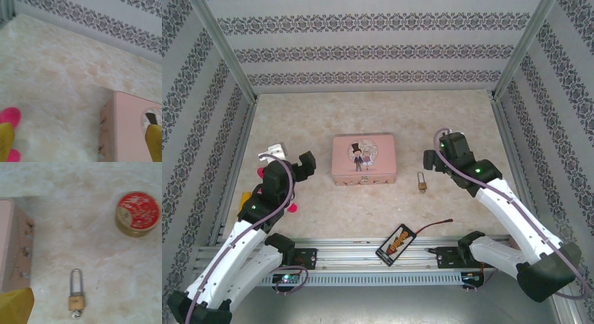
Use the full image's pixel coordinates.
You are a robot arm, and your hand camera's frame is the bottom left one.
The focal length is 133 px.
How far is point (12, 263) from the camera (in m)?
0.227
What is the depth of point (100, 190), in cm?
35.0
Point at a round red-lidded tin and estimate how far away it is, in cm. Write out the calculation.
Pixel: (138, 213)
Edge pixels: (122, 196), (153, 227)
Size in pixels = sqrt((153 - 122)^2 + (227 - 196)^2) = 44 px
Actual size ≈ 9.6 cm
Depth = focal length * actual size / size in pixels = 133 * 9.6 / 44 = 29.0 cm
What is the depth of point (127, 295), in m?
0.270
